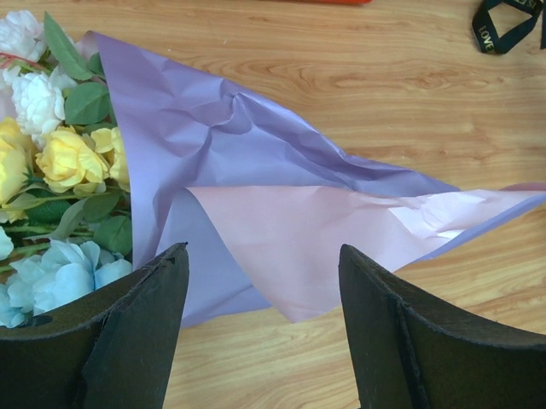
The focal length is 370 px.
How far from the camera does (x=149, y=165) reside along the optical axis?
0.267 metres

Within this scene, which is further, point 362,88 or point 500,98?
point 500,98

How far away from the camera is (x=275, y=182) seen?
1.138 ft

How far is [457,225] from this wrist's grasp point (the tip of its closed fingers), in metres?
0.118

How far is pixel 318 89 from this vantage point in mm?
440

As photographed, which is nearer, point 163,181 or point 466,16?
point 163,181

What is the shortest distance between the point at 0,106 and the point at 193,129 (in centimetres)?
18.1

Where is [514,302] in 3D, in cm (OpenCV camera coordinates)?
(29.7, 12.1, 45.5)

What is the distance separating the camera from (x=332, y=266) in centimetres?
19.7

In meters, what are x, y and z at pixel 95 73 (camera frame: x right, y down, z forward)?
(-0.147, -0.108, 0.301)

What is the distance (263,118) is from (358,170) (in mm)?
113

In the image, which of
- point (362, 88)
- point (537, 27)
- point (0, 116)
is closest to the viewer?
point (0, 116)

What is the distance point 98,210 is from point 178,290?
172 mm

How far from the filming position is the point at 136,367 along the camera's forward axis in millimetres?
87

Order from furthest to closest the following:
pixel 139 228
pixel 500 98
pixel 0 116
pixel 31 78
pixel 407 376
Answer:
pixel 500 98 → pixel 0 116 → pixel 31 78 → pixel 139 228 → pixel 407 376

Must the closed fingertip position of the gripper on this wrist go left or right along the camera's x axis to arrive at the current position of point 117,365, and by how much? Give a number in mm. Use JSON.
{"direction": "left", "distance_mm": 28}

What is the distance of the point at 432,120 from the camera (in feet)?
1.598

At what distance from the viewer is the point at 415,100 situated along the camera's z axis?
0.485m

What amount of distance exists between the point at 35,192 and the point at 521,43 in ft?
2.296

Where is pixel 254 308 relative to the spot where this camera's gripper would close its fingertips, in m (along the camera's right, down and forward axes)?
(-0.012, 0.073, 0.179)

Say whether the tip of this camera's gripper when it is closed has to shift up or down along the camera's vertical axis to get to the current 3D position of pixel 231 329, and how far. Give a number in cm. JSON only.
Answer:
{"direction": "down", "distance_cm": 9.8}

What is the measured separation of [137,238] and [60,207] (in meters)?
0.071

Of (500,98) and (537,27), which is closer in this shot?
(500,98)

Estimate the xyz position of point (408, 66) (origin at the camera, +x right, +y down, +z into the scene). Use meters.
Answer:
(0.181, -0.186, 0.496)

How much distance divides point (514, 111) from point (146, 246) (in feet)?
1.812

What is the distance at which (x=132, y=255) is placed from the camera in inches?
10.39

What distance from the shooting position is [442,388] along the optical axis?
0.213ft
